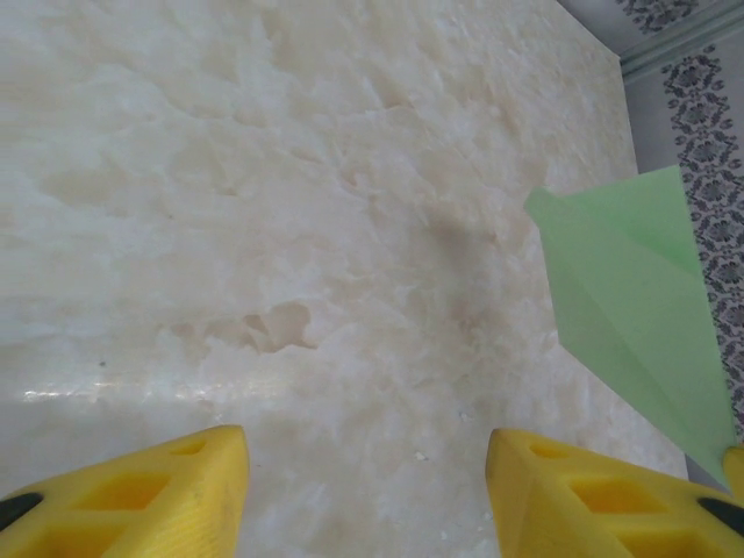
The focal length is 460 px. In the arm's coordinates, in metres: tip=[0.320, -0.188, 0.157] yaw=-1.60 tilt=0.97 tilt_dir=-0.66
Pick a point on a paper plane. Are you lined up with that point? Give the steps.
Paper plane: pixel (634, 302)
Where the gripper would land if lowered straight down: (150, 426)
Gap right in the image ≈ 0.211 m
Gap up in the image ≈ 0.067 m
Image right, in the arm's axes = (cos(yaw), sin(yaw)) = (cos(-1.60), sin(-1.60)) = (-0.029, -1.000)
Image up, in the arm's axes = (-sin(yaw), cos(yaw)) = (1.000, -0.029)
Move = gap right × image right + gap up × image up = 0.211 × (-0.029, -1.000) + 0.067 × (1.000, -0.029) = (0.061, -0.213) m
Target = tip + move = (0.320, -0.188) + (0.061, -0.213) = (0.381, -0.401) m
Length of the move = √(0.061² + (-0.213)²) = 0.222 m
Lined up (within 0.02 m)? 0.222 ≥ 0.02, so no
